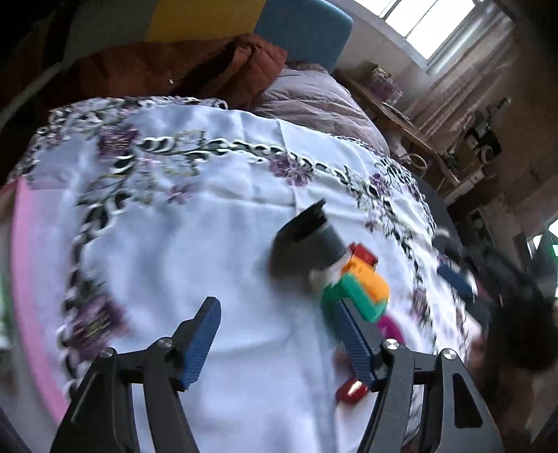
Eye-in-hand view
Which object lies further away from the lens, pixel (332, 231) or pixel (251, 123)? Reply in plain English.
From the camera's viewpoint, the farther of pixel (332, 231) and pixel (251, 123) is pixel (251, 123).
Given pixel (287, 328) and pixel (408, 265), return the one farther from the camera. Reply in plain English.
Between pixel (287, 328) and pixel (408, 265), the one lying at greater depth is pixel (408, 265).
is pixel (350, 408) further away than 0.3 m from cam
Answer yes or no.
No.
